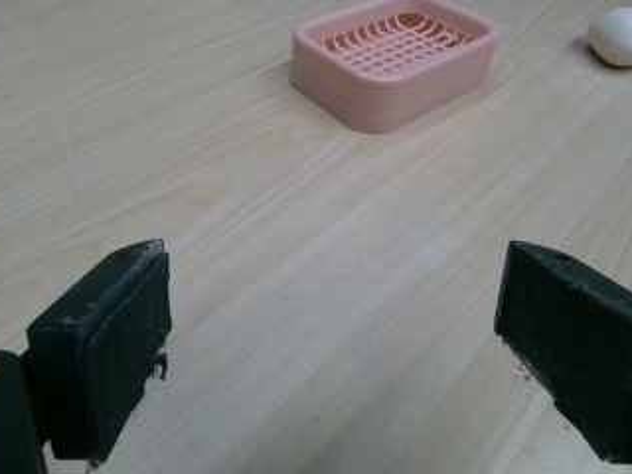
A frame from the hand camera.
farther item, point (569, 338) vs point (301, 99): point (301, 99)
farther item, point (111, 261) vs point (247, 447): point (247, 447)
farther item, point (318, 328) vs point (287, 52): point (287, 52)
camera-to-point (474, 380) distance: 16.5 centimetres
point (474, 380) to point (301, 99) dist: 19.1 centimetres
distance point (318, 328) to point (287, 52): 21.9 centimetres
